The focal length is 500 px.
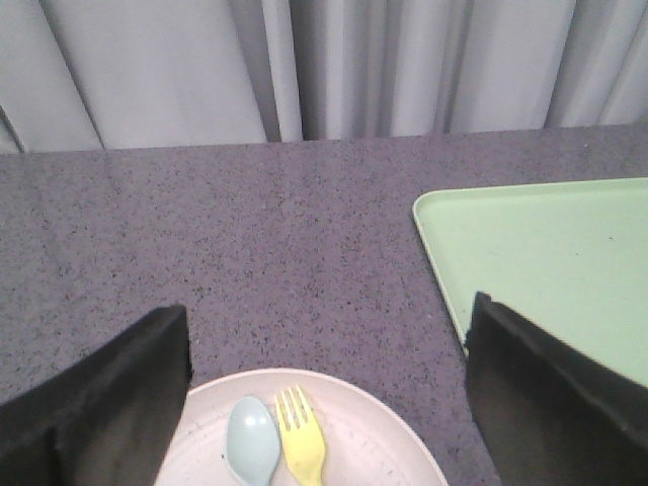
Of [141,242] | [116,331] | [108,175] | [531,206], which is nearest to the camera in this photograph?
[116,331]

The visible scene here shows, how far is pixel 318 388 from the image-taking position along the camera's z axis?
0.322m

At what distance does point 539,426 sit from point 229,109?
544 mm

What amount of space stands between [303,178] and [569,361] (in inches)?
18.80

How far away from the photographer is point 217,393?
319 millimetres

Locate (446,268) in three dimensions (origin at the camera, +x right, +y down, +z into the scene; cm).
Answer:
(10.5, 4.2, 42.8)

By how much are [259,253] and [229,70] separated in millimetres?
224

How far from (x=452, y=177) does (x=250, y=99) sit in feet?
0.810

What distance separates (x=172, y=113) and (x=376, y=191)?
255 mm

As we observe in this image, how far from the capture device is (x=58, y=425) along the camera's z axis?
0.064m

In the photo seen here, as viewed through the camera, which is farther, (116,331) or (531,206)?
(531,206)

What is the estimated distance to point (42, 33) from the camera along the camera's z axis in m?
0.507

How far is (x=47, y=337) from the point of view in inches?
14.96

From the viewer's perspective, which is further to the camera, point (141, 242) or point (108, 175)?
point (108, 175)

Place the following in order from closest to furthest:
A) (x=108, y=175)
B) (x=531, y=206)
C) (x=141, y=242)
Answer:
(x=141, y=242), (x=531, y=206), (x=108, y=175)

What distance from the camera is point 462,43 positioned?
23.13 inches

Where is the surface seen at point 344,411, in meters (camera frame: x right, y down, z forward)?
(0.013, 0.122, 0.317)

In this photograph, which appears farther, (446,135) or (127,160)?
(446,135)

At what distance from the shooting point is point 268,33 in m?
0.532

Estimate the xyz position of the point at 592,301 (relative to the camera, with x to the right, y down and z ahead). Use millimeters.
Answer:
(211, 64, 394)

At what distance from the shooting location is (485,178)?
0.543 m

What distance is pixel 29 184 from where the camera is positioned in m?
0.542

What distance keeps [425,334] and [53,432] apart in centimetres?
33.8
